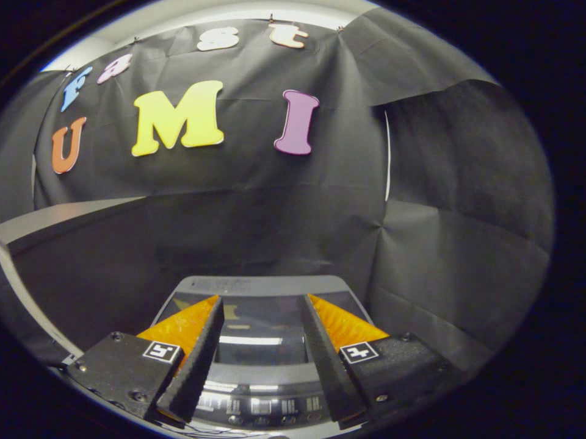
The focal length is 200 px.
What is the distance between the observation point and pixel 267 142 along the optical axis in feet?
2.180

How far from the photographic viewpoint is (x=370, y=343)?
2.87 inches

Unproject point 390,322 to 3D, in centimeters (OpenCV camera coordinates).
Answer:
(38.9, 43.9, 57.8)

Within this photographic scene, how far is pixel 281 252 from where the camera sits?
837 millimetres

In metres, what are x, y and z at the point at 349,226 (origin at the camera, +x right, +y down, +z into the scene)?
(0.228, 0.031, 0.769)

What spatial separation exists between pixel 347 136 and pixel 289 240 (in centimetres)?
55.0

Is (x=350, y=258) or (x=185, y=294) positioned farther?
(x=350, y=258)

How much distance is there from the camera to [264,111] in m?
0.617

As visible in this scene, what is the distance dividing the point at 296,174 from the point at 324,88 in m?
0.468

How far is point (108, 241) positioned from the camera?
203mm

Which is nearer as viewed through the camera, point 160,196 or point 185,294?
point 185,294

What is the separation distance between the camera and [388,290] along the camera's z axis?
632 mm

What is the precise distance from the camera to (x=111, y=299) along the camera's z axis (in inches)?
7.21

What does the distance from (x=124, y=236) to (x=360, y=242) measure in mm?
765

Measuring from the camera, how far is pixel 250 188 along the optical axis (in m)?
0.710

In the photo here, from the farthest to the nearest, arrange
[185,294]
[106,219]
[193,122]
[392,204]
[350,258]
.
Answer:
1. [350,258]
2. [392,204]
3. [193,122]
4. [185,294]
5. [106,219]

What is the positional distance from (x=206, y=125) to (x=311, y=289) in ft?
2.173

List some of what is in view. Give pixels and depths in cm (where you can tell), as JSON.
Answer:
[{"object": "grey control panel", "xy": [261, 404]}, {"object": "grey ledge", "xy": [65, 217]}, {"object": "washing machine", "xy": [261, 285], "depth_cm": 35.5}]
